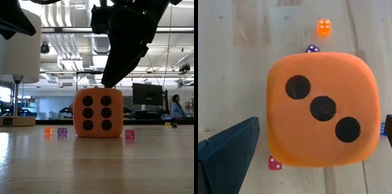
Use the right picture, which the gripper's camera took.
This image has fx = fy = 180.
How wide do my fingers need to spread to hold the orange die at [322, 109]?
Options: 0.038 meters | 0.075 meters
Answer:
0.075 meters
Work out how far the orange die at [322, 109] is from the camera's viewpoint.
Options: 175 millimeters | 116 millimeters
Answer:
116 millimeters
